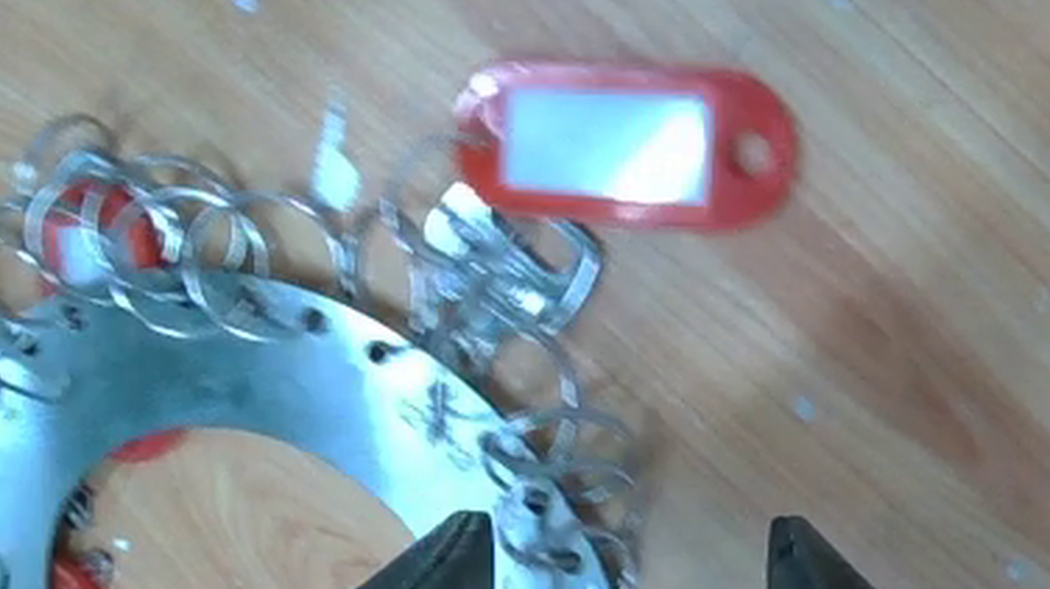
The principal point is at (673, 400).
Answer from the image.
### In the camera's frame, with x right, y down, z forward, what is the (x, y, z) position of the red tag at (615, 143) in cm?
[-0.8, -3.6, 15.3]

